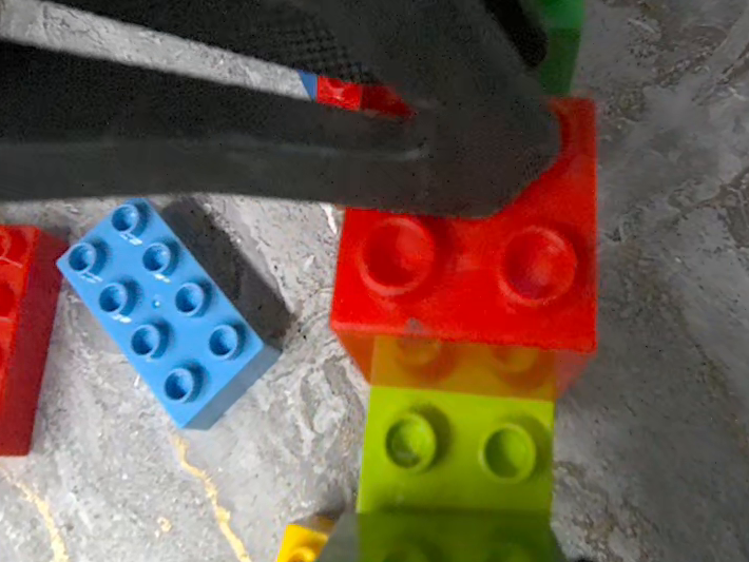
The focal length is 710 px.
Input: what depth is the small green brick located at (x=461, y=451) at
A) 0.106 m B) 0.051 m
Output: A) 0.106 m
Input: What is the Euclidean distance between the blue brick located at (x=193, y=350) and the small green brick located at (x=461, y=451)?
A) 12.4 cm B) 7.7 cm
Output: A) 12.4 cm
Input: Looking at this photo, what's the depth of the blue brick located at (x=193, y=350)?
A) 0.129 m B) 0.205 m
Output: B) 0.205 m
